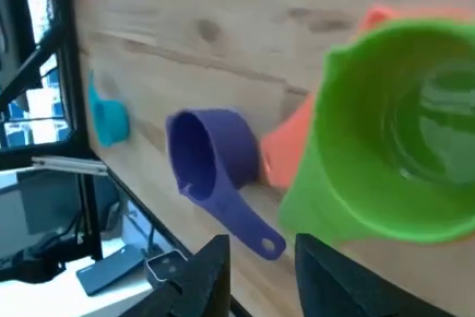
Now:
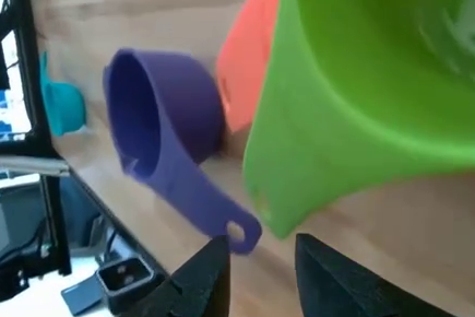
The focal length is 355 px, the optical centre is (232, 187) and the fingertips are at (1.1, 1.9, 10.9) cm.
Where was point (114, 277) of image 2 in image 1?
[159, 266]
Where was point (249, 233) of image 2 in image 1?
[277, 247]
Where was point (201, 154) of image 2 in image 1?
[242, 186]
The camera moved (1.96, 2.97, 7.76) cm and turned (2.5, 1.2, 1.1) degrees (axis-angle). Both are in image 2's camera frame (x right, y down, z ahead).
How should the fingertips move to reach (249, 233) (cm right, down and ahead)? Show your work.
In image 1: (277, 247)
Lens distortion: small
Corrected for the turn = (277, 247) rotated by (-2.5, -1.2, -1.1) degrees = (271, 262)
Shift in y = 262 - 233 = 29 px
Pixels from centre = 262 - 187 = 75 px
Depth = (focal length * move down - pixels from centre * move ahead) / shift = (355 * 2.97 - 75 * 7.76) / 29 = (1054.35 - 582) / 29 = 472.35 / 29 = 16.3 cm
Right of the camera = (x - centre x) * depth / focal length = (249 - 232) * 16.3 / 355 = 0.8 cm
Down from the camera = (y - centre y) * depth / focal length = (233 - 187) * 16.3 / 355 = 2.1 cm
From the fingertips = (right, down, depth) - fingertips = (0.8, 2.1, 16.3) - (1.1, 1.9, 10.9) = (-0.3, 0.2, 5.4) cm
Between the fingers? no
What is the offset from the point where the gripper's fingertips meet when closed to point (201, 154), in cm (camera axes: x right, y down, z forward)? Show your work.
In image 1: (242, 186)
Lens distortion: small
Corrected for the turn = (242, 186) rotated by (-2.5, -1.2, -1.1) degrees = (235, 201)
Shift in y = 201 - 154 = 47 px
Pixels from centre = 201 - 187 = 14 px
Depth = (focal length * move down - pixels from centre * move ahead) / shift = (355 * 2.97 - 14 * 7.76) / 47 = (1054.35 - 108.64) / 47 = 945.71 / 47 = 20.1 cm
Right of the camera = (x - centre x) * depth / focal length = (201 - 232) * 20.1 / 355 = -1.8 cm
Down from the camera = (y - centre y) * depth / focal length = (154 - 187) * 20.1 / 355 = -1.9 cm
From the fingertips = (right, down, depth) - fingertips = (-1.8, -1.9, 20.1) - (1.1, 1.9, 10.9) = (-2.9, -3.8, 9.2) cm
Between the fingers? no
